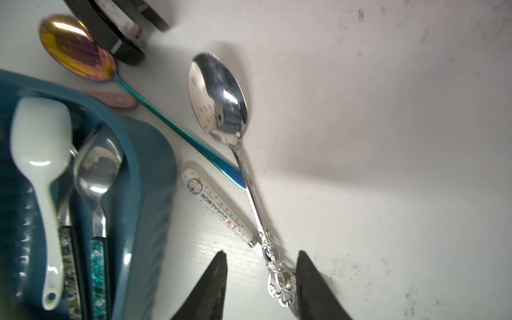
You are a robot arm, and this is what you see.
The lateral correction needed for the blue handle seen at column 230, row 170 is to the left.
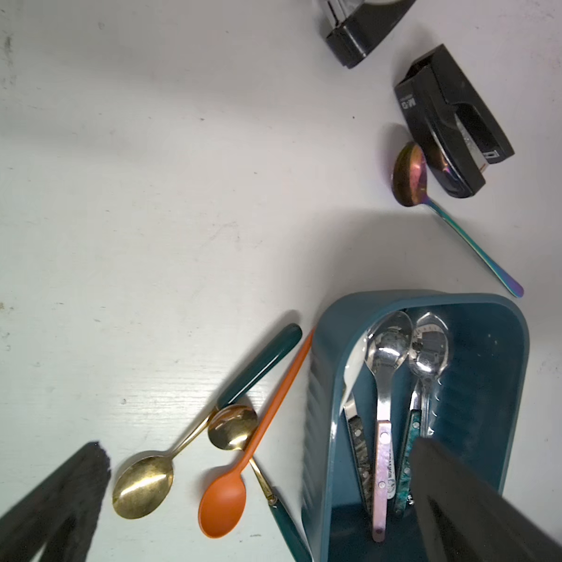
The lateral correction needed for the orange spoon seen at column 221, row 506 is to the left.
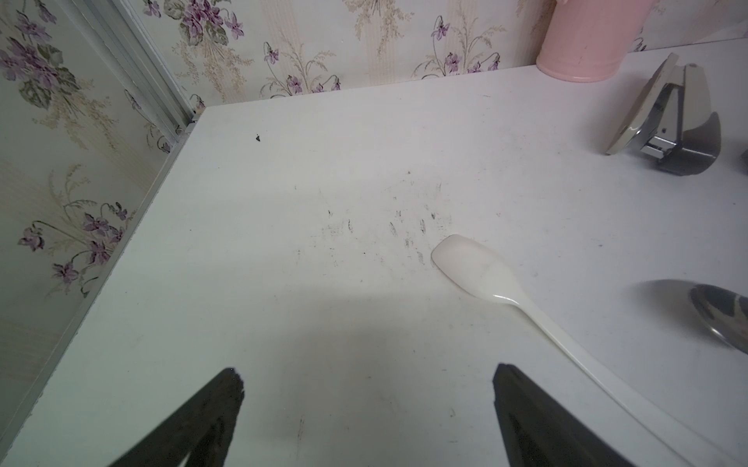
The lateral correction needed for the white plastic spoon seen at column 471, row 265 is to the right.
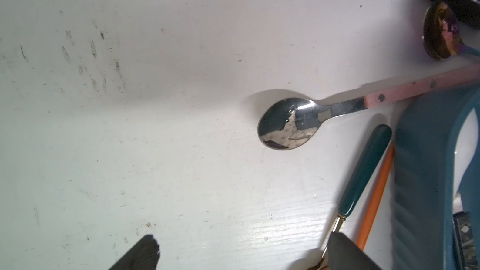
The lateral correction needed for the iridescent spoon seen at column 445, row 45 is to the right.
